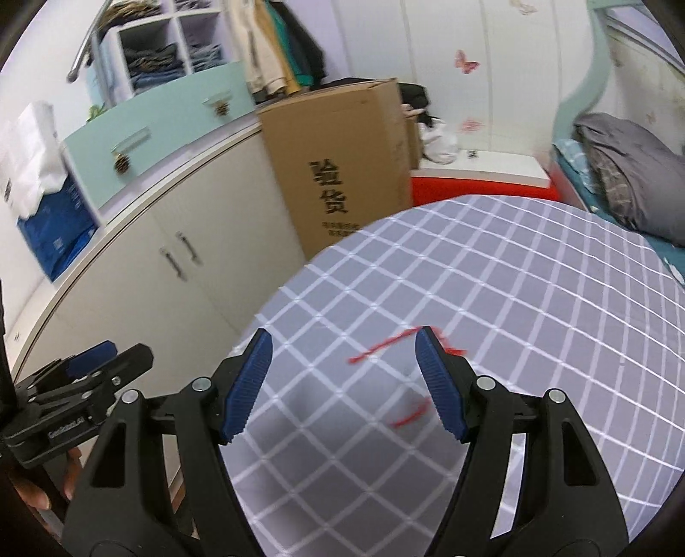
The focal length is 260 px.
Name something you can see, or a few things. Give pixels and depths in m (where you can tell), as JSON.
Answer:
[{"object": "checked tablecloth", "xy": [536, 300], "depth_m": 0.188}, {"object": "red string", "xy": [387, 341]}]

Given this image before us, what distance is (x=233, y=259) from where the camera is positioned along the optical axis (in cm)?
86.3

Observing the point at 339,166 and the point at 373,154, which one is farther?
the point at 339,166

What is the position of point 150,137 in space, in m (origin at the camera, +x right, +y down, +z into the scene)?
(-0.576, -0.378, 0.566)

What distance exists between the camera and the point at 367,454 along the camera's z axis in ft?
0.451

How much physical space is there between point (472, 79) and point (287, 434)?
1.496m

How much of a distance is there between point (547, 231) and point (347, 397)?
0.937 feet

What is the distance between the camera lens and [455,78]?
100.3 centimetres

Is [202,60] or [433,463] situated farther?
[202,60]

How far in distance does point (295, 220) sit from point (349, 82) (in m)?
0.757

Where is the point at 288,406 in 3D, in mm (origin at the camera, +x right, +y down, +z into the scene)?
(-41, 106, 173)

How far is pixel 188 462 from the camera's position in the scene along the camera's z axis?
1.62 inches

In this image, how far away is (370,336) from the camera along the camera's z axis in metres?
0.208

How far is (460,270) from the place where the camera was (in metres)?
0.237

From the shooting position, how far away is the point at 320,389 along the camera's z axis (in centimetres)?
18.1

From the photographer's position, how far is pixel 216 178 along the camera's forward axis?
0.739 m

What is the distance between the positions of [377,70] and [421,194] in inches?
28.46

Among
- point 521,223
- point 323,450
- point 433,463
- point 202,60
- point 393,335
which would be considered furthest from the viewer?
point 202,60
